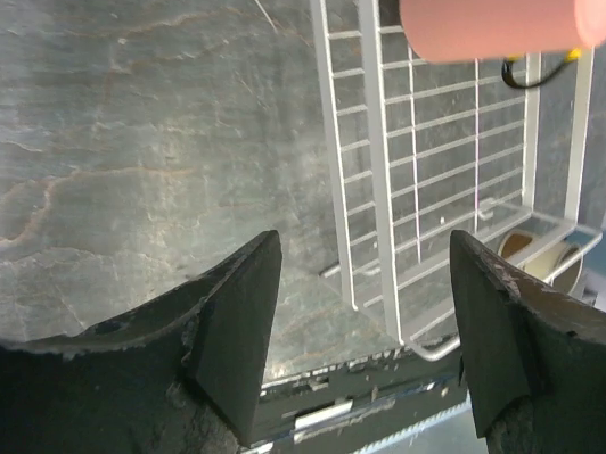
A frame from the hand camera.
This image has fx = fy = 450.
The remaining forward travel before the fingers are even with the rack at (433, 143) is 23.9 cm.
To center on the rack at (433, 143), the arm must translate right.
